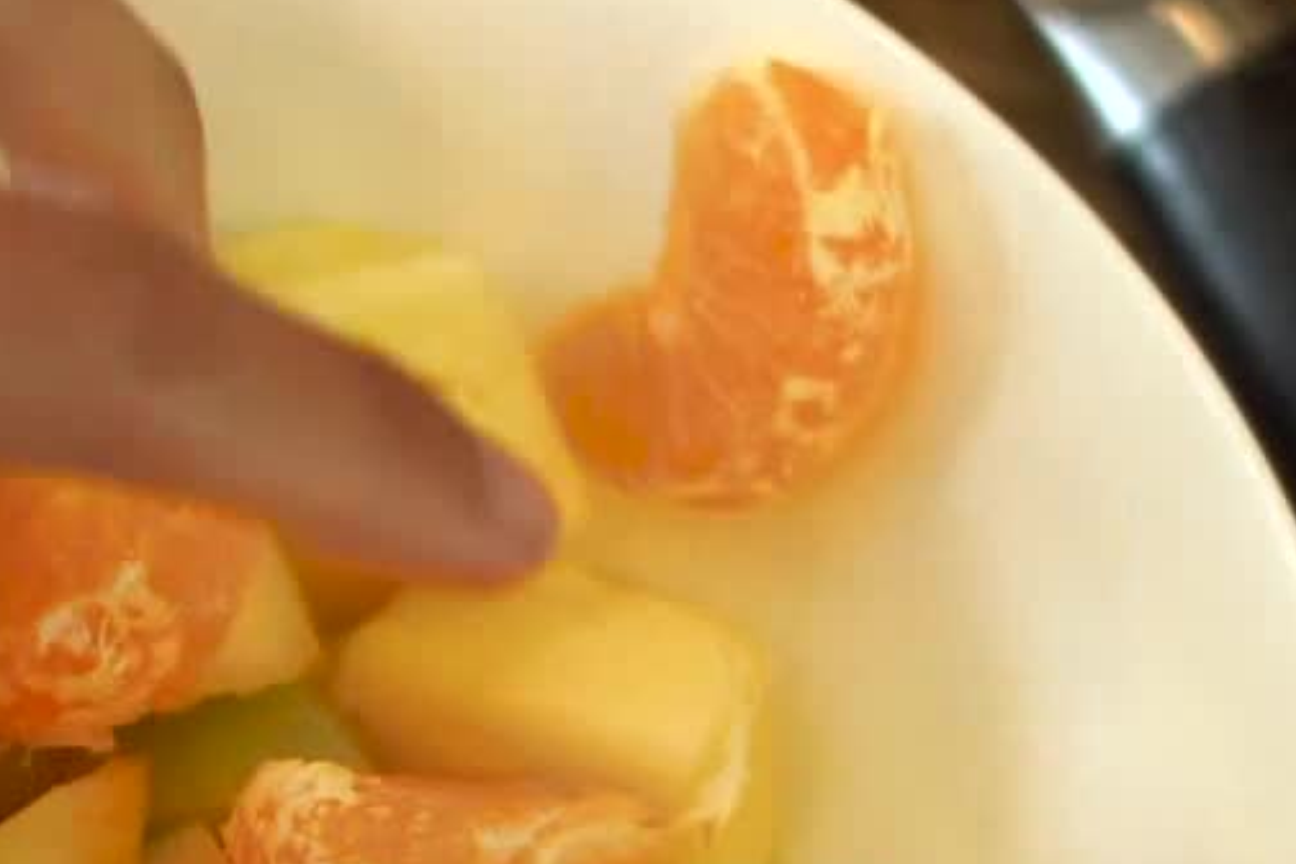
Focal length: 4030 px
distance from the orange segment @ x=27, y=592 to the peeled mandarin segment @ x=430, y=860?
A: 3.8cm B: 7.2cm

A

distance from pixel x=423, y=227 to pixel x=487, y=682?
A: 4.4cm B: 6.2cm

A

distance from pixel x=340, y=685 to pixel x=160, y=366?
A: 21.5cm B: 10.3cm

B

Where along the depth axis is the orange segment @ x=27, y=592, counting from the camera?
A: 63.1cm B: 31.6cm C: 44.7cm D: 89.0cm

B

depth from camera for the peeled mandarin segment @ x=430, y=860
A: 31.5cm B: 16.5cm C: 8.6cm

A

Quick one: depth of pixel x=487, y=682?
A: 32.8cm B: 49.9cm C: 21.6cm D: 75.8cm

A

Estimate depth: pixel x=160, y=366.
A: 13.0cm B: 23.6cm C: 42.7cm

B

Estimate the camera's range to pixel x=340, y=685.
A: 15.6cm B: 7.3cm C: 72.7cm D: 33.7cm

D

